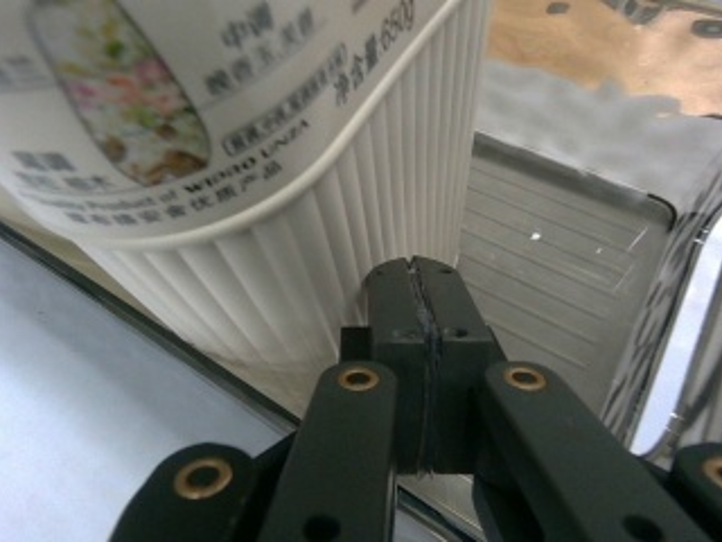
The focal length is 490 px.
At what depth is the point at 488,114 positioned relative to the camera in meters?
0.206

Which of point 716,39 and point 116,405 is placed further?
point 116,405

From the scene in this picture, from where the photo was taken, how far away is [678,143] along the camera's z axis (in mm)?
169

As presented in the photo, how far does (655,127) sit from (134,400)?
0.207 meters

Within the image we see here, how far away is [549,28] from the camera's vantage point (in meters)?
0.164

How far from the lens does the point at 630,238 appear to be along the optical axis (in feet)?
0.604

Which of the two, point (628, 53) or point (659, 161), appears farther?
point (659, 161)

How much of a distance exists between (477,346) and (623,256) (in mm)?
132

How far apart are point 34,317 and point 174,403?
0.074 meters

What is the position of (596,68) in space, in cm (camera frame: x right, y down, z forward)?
(8.1, -6.9, 16.5)

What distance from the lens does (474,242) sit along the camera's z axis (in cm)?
19.0

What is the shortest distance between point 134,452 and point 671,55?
21.5 cm

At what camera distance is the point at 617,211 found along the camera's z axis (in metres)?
0.190

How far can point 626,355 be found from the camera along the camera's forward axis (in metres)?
0.162

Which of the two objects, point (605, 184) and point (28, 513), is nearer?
point (28, 513)

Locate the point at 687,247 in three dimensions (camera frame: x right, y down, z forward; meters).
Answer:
(0.106, -0.008, 0.157)

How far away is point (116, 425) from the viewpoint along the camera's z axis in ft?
0.557

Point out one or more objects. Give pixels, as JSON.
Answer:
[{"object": "cream ribbed bottle", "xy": [262, 179]}]
